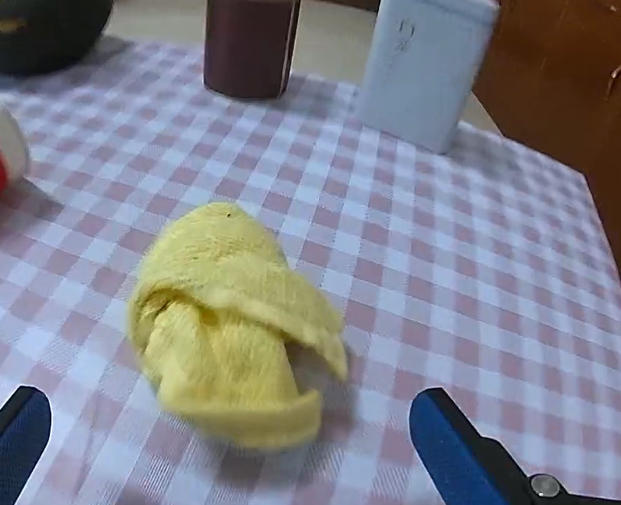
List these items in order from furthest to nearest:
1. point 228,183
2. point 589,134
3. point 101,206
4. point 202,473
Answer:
1. point 589,134
2. point 228,183
3. point 101,206
4. point 202,473

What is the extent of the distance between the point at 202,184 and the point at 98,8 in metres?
0.214

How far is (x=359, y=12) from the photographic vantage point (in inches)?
85.68

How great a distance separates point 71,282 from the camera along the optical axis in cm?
17.8

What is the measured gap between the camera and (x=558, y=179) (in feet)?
1.151

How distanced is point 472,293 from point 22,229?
24.6 centimetres

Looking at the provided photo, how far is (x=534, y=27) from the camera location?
1216 millimetres

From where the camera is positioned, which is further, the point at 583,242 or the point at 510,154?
the point at 510,154

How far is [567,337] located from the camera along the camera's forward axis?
222 millimetres

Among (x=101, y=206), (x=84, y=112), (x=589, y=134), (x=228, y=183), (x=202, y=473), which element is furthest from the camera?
(x=589, y=134)

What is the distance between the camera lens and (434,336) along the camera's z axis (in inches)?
7.98

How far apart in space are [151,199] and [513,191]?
0.865ft

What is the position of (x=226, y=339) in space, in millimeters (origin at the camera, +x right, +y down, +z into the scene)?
(-26, 27, 129)

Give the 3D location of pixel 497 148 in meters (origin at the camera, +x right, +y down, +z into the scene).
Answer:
(0.171, -0.091, 0.355)

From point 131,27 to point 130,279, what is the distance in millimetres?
1696

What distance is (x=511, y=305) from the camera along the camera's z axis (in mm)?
228

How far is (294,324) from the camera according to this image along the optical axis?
13.4 centimetres

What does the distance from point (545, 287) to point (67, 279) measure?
0.895 feet

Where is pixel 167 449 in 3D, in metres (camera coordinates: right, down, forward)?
(-0.050, 0.072, 0.140)

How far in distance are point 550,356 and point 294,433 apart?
161 mm

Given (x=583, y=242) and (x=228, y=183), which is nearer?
(x=228, y=183)

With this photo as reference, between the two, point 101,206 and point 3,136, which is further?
point 101,206

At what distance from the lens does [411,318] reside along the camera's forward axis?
207 mm
